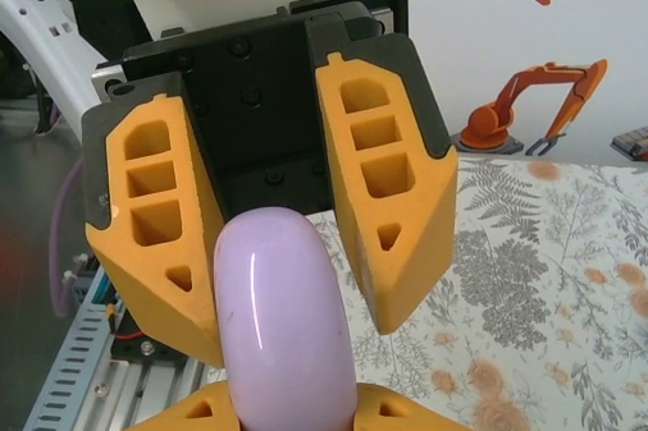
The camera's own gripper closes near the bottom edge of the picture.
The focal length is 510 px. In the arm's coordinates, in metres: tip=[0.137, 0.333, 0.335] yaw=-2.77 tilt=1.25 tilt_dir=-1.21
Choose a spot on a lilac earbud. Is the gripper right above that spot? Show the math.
Lilac earbud: at (282, 315)
Going straight down, the gripper lands at: (299, 415)
Error right in the picture ≈ -0.003 m
Error up in the picture ≈ 0.001 m
Picture right, in the arm's axes = (cos(yaw), sin(yaw)) = (cos(-2.77), sin(-2.77)) = (-0.932, -0.363)
Picture up, in the arm's axes = (-sin(yaw), cos(yaw)) = (0.363, -0.932)
Move = error right * picture right + error up * picture up = -0.003 * (-0.932, -0.363) + 0.001 * (0.363, -0.932) = (0.003, 0.000) m
Target = tip + move = (0.137, 0.333) + (0.003, 0.000) = (0.140, 0.333) m
Distance to move = sqrt(0.003^2 + 0.000^2) = 0.003 m
Lined up (within 0.02 m)? 0.003 < 0.02, so yes
